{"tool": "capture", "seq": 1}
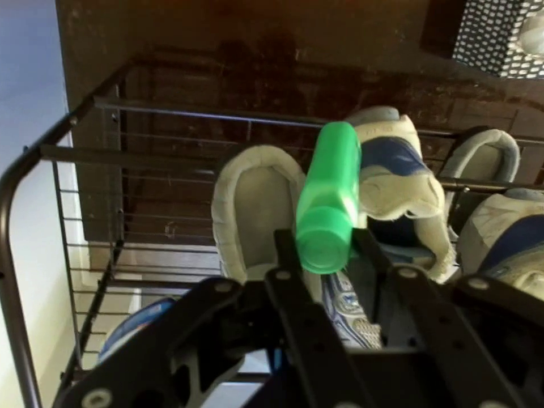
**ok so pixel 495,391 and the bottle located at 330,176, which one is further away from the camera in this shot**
the bottle located at 330,176

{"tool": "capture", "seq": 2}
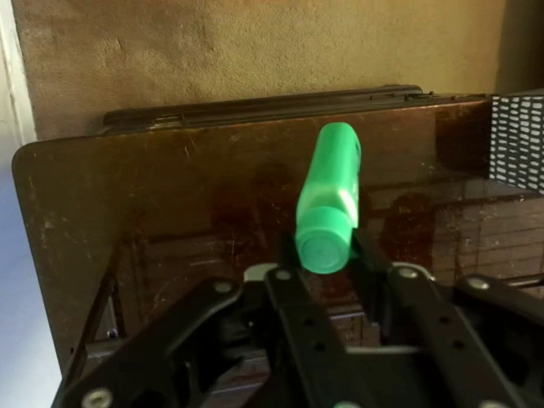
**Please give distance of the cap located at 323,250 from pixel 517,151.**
46.9 centimeters

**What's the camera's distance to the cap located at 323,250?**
16.3 centimeters

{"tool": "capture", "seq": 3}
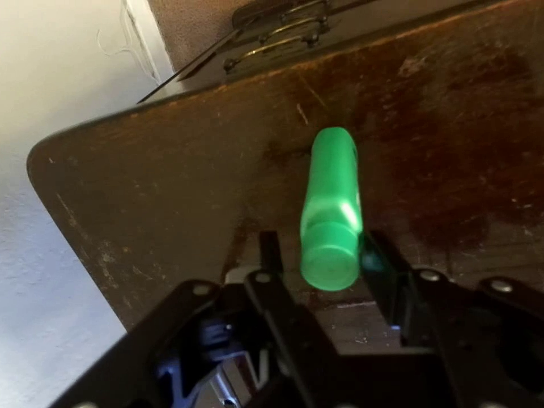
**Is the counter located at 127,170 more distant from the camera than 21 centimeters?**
yep

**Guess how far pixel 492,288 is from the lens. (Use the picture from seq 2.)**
12.1 centimeters

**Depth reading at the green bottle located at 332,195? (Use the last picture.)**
17.8 centimeters

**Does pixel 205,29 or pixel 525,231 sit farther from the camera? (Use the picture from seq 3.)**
pixel 205,29

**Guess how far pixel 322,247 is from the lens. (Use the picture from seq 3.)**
15.9 centimeters

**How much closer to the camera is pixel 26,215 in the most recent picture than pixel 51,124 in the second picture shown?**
62.9 centimeters

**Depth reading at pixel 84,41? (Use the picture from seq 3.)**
74.8 centimeters

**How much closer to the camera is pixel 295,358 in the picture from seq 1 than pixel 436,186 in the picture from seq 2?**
48.5 centimeters

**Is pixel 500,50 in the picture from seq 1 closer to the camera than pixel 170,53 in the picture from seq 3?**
yep

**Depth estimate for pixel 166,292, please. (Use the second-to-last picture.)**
53.2 centimeters

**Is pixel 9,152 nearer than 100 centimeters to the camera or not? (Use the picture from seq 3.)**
yep

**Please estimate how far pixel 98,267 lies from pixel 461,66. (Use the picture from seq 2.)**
131.2 centimeters

